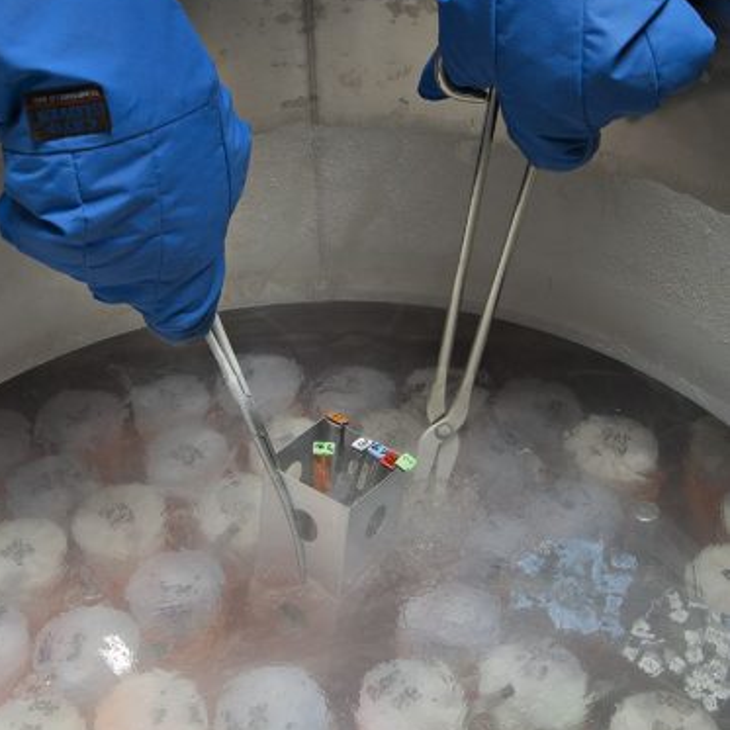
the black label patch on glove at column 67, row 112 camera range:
1.34 m
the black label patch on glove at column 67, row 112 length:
0.05 m
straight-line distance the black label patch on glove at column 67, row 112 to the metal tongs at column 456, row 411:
0.48 m
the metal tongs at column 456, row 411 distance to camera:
1.64 m
